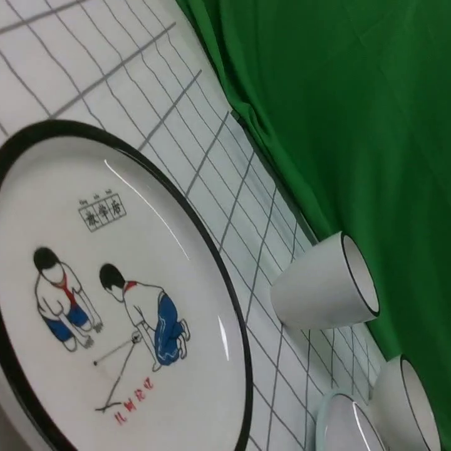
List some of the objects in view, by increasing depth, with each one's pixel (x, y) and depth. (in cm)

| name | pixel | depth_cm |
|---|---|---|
| white cup | [331, 285] | 44.0 |
| white plate | [343, 424] | 48.2 |
| white cup | [403, 414] | 55.8 |

